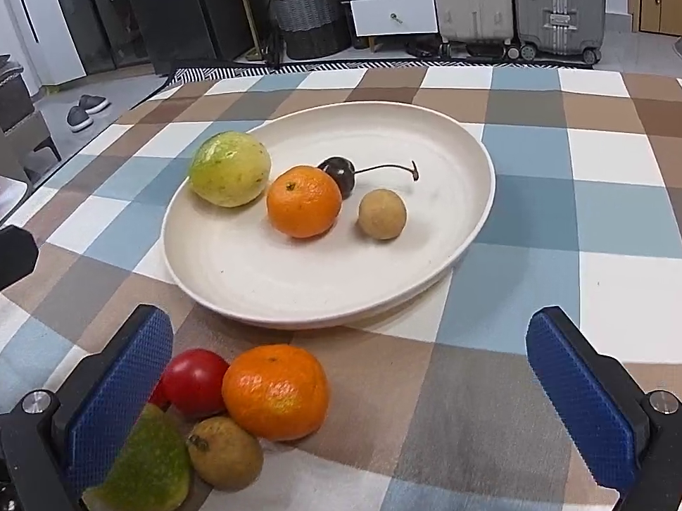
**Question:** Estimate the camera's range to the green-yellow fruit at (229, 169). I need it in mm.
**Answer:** about 256 mm

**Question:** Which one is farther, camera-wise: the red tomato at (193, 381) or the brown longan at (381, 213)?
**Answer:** the brown longan

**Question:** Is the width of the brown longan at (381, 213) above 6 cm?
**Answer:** no

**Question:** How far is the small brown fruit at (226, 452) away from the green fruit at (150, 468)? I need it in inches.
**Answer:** about 1.1 in

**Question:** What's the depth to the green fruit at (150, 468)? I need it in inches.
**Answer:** about 4.6 in

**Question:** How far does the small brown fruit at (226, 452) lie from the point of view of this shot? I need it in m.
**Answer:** about 0.130 m

